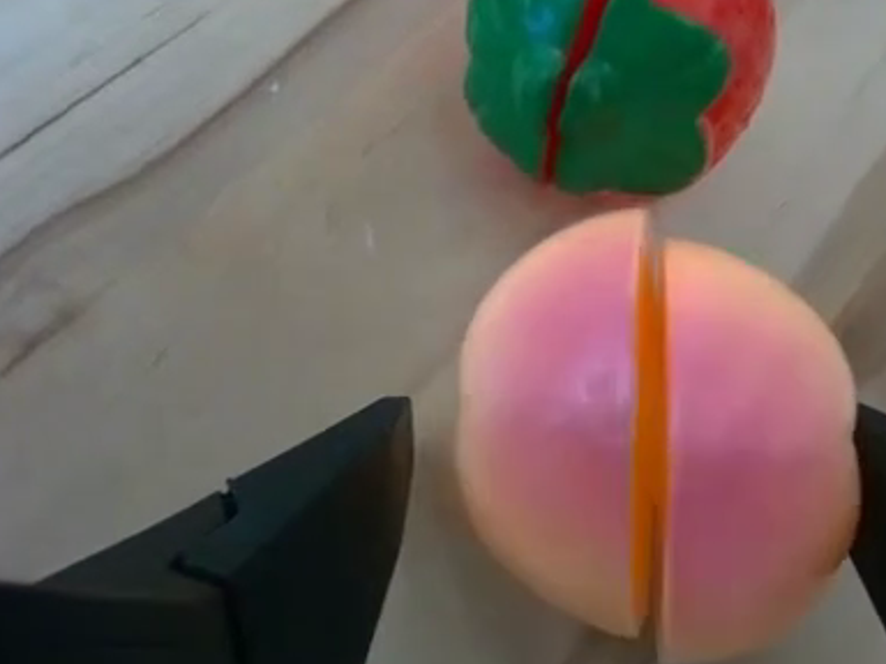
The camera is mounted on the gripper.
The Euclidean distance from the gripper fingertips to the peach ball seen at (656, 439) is 3 centimeters.
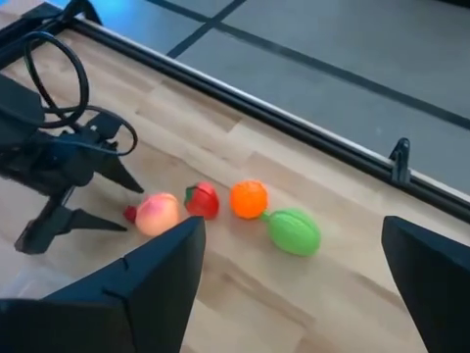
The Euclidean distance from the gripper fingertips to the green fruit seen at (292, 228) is 28 centimeters.
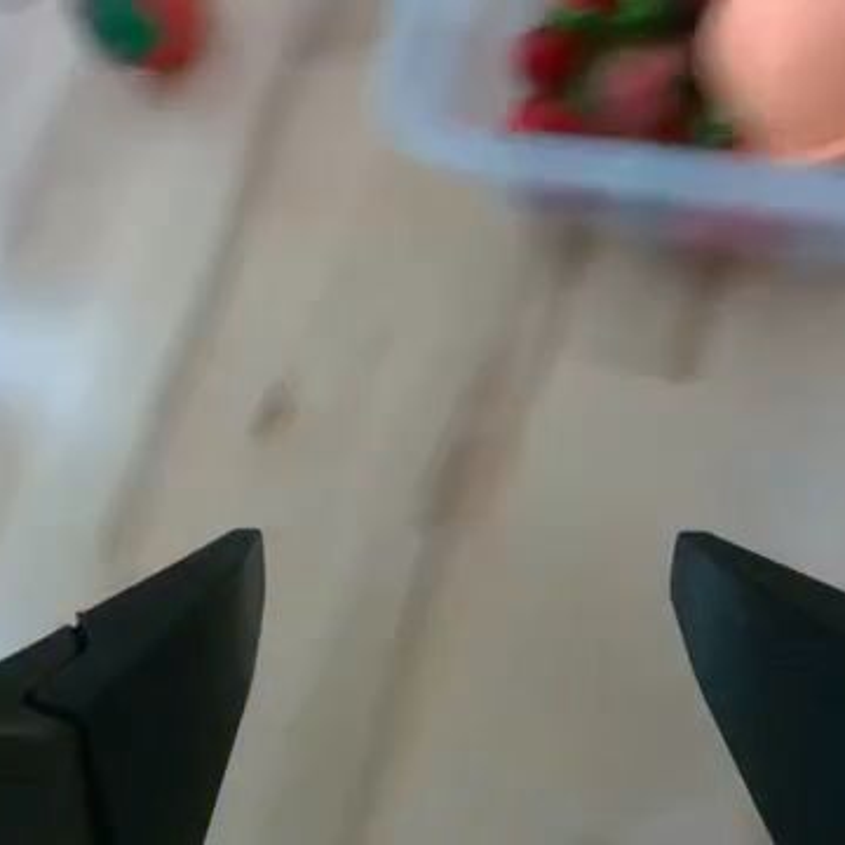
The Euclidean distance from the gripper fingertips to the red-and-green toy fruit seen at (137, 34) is 26 centimeters.
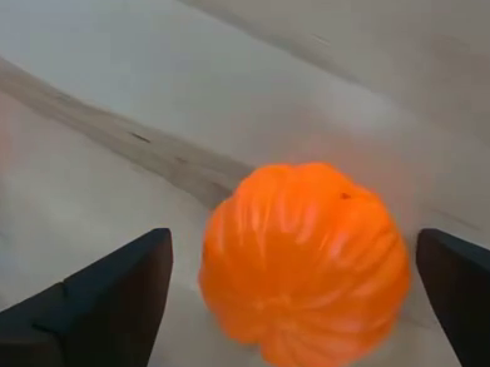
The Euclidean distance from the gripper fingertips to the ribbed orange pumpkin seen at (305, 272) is 2 centimeters.
